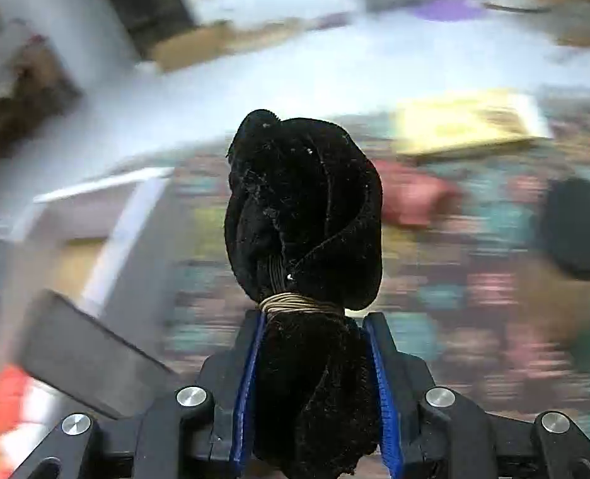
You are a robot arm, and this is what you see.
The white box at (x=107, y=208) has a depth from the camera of 53.5cm.
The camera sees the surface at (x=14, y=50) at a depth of 320.3cm.
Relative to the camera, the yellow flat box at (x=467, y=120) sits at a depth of 45.5cm.
